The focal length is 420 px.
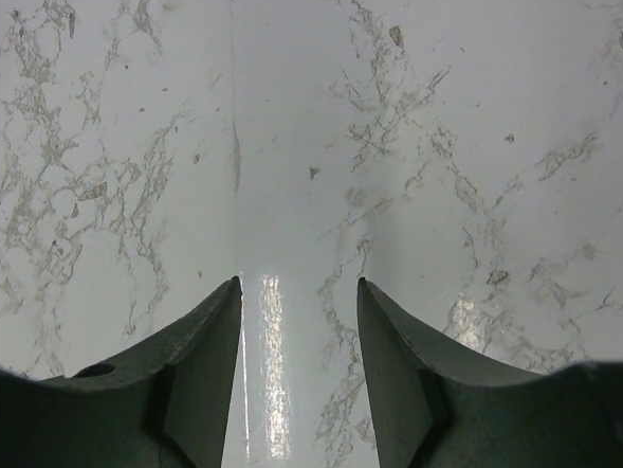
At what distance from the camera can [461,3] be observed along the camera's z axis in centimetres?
25.5

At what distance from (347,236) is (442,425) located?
0.201m

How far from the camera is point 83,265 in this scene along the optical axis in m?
0.300

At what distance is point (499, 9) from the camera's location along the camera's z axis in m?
0.251

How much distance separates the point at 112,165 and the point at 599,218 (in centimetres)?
31.7

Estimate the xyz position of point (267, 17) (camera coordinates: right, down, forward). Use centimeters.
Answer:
(-3.1, -14.9, 28.2)

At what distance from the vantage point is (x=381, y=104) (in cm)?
26.2

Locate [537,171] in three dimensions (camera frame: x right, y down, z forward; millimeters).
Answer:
(131, -36, 240)

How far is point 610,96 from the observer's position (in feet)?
0.770

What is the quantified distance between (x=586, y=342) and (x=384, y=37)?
0.216 metres

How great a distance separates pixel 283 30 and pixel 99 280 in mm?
219

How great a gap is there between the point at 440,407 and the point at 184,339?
5.7 centimetres

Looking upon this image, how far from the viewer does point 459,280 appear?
0.803ft

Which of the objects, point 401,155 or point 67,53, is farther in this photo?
point 67,53

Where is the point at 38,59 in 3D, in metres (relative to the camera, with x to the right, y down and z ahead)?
(-0.217, -0.139, 0.321)

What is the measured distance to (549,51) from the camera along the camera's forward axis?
0.797 feet

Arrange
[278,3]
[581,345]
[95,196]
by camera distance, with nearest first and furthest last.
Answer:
[581,345] < [278,3] < [95,196]

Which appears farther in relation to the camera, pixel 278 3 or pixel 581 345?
pixel 278 3

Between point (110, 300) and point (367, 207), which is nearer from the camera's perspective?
point (367, 207)

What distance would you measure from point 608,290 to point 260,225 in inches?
8.09

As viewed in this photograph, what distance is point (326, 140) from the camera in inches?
10.53

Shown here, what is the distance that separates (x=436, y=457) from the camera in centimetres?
6.6

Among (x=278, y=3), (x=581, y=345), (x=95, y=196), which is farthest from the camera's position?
(x=95, y=196)
